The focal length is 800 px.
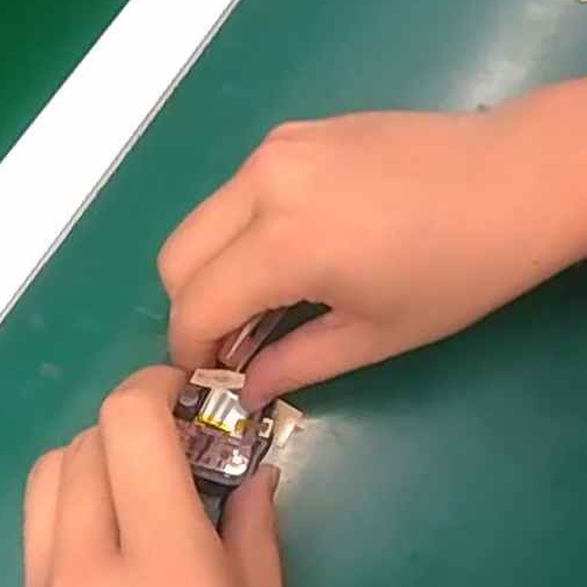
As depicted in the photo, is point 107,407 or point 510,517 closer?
point 107,407

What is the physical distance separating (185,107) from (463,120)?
0.425 ft

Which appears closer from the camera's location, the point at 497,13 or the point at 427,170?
the point at 427,170

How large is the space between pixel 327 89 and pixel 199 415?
0.518 ft

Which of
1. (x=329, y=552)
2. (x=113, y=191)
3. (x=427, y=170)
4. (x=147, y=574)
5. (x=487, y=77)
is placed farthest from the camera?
(x=487, y=77)

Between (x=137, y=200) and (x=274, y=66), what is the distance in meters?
0.09

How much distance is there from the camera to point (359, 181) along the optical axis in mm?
230

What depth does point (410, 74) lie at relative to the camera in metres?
0.36

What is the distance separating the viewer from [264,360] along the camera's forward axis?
0.892 ft

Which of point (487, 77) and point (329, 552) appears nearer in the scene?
point (329, 552)

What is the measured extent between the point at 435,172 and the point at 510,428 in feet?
0.39

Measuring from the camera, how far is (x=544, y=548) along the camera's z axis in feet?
0.97

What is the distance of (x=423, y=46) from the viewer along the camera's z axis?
371 mm

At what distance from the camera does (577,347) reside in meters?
0.32

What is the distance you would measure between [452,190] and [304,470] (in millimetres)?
117

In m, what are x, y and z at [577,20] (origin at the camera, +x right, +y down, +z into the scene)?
(0.127, -0.123, 0.376)

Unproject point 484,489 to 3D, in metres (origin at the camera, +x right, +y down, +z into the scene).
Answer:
(0.069, 0.072, 0.299)

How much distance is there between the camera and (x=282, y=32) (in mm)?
360

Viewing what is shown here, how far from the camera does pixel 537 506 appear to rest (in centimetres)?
30.0

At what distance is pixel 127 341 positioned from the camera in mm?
303

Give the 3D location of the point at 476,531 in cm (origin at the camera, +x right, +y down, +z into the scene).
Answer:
(6.5, 8.6, 29.4)

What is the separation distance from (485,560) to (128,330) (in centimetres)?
15.5

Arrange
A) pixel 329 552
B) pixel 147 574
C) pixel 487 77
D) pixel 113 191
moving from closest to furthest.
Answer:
pixel 147 574 < pixel 329 552 < pixel 113 191 < pixel 487 77
